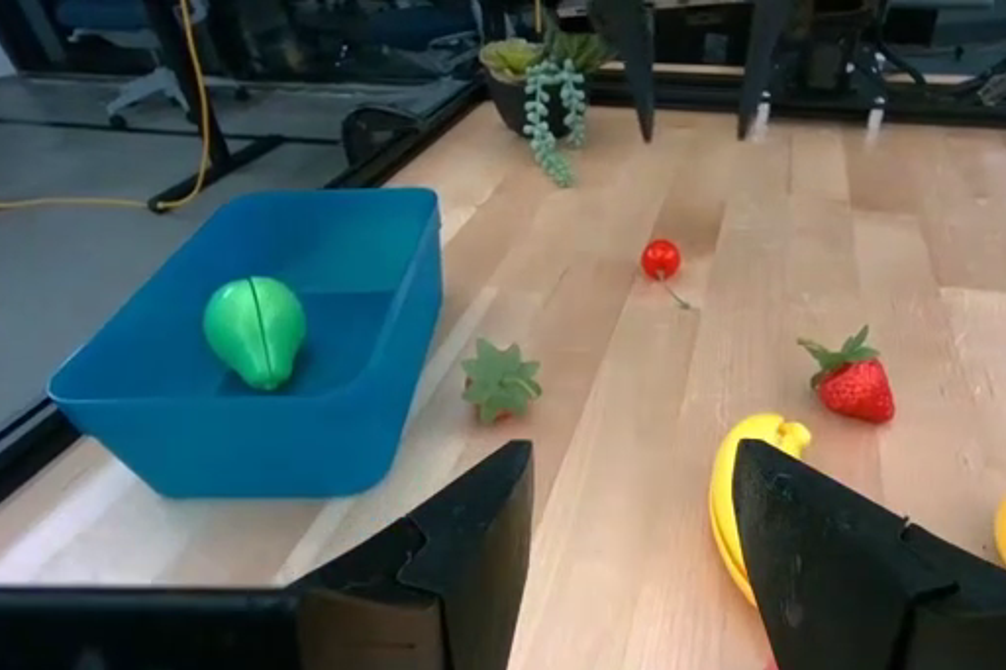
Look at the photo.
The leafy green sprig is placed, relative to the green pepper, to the right in this shot.
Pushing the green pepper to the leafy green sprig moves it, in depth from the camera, farther
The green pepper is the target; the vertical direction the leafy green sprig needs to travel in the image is down.
